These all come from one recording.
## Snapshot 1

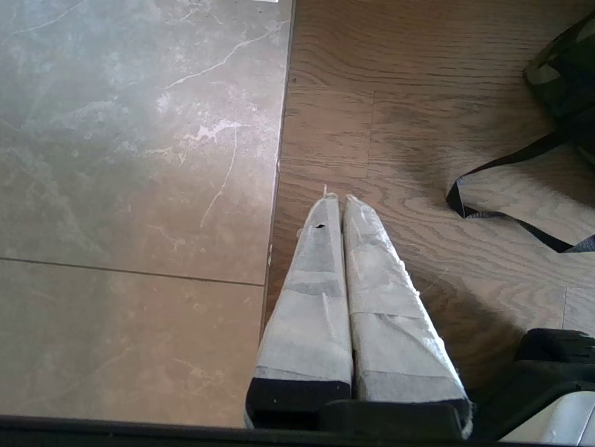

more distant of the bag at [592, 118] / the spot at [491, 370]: The spot at [491, 370]
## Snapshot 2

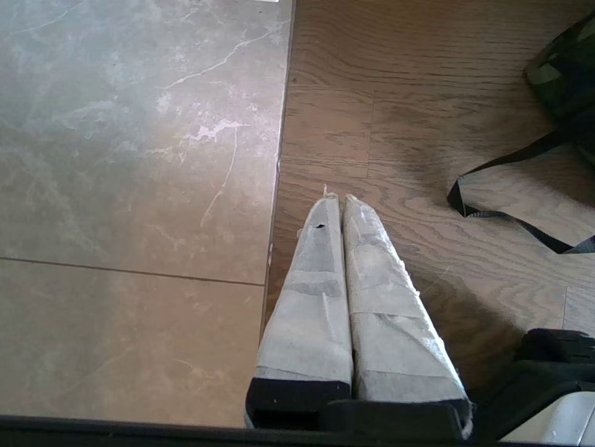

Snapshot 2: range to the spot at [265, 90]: 23 in
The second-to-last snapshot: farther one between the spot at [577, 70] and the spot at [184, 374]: The spot at [184, 374]
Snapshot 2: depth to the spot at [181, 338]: 23 in
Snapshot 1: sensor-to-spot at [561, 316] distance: 23 in
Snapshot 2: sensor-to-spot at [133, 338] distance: 23 in
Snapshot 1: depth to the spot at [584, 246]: 21 in
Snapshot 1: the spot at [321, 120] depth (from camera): 23 in
